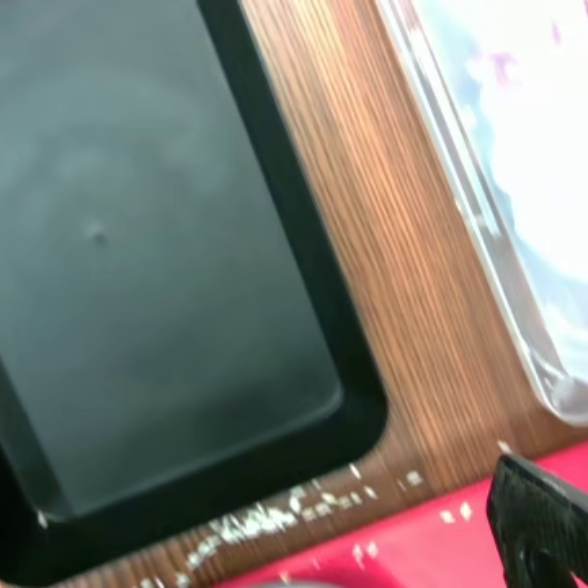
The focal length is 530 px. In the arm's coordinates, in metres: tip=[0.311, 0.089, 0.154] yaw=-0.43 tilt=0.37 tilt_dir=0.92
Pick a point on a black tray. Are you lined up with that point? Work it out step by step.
Black tray: pixel (56, 536)
Spot straight below the gripper: (204, 333)
Gap right in the image ~ -0.072 m
Gap up in the image ~ -0.098 m
Image right, in the arm's axes = (cos(yaw), sin(yaw)) = (cos(-0.43), sin(-0.43)) = (0.909, -0.417)
Image up, in the arm's axes = (-sin(yaw), cos(yaw)) = (0.417, 0.909)
Move = gap right * image right + gap up * image up = -0.072 * (0.909, -0.417) + (-0.098) * (0.417, 0.909) = (-0.106, -0.059) m
Goal = tip + move = (0.311, 0.089) + (-0.106, -0.059) = (0.205, 0.030) m
Length of the move = sqrt((-0.106)**2 + (-0.059)**2) = 0.121 m
Lined up (within 0.02 m)? 0.121 >= 0.02, so no
